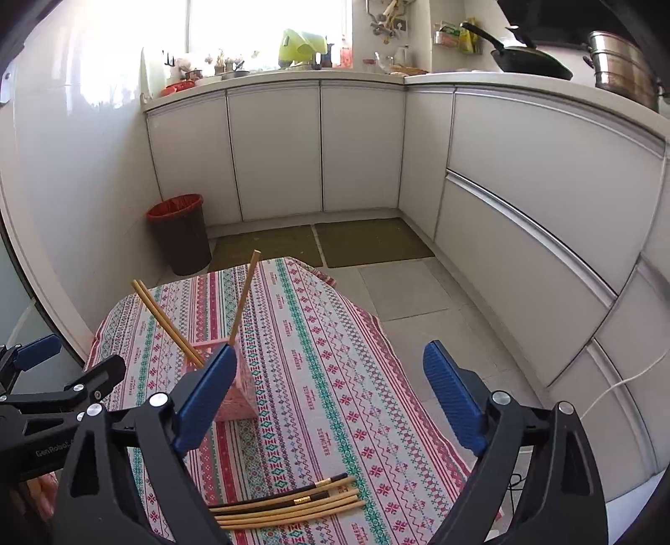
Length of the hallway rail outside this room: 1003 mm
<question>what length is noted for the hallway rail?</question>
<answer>The hallway rail is noted as 1003 mm long.</answer>
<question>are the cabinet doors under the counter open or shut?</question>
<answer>The cabinet doors are shut.</answer>
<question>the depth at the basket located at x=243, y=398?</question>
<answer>0.276 metres</answer>
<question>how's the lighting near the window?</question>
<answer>The window is very bright and blown out, with glare on the glossy wall to its left.</answer>
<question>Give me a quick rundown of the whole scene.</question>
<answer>It's a kitchen with pale cabinets running along the back and right, with cookware and other items on the counter. In front is a surface covered by a patterned cloth, holding a pink container with sticks in it and a row of chopsticks. Black gripper arms with blue pads show at the lower edges.</answer>
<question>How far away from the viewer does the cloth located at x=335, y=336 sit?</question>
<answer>0.438 metres</answer>
